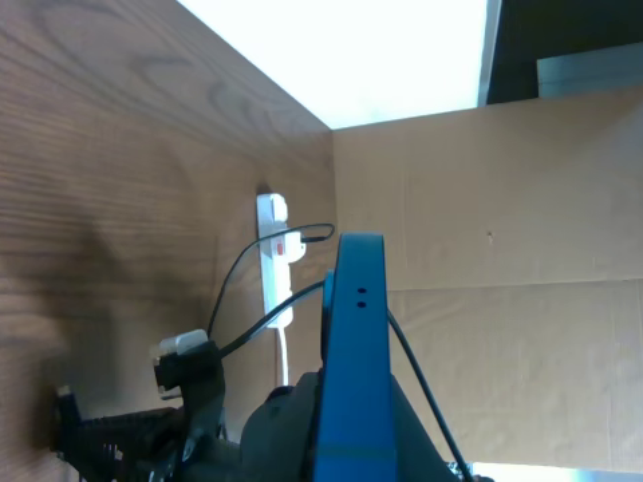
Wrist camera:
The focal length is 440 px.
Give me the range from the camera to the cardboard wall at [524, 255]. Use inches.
36 in
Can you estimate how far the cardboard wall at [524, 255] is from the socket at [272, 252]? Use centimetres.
58 cm
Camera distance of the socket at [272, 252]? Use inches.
26 in
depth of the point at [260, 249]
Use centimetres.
67 cm
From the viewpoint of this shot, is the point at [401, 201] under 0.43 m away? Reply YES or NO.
NO
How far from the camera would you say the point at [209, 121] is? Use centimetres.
57 cm
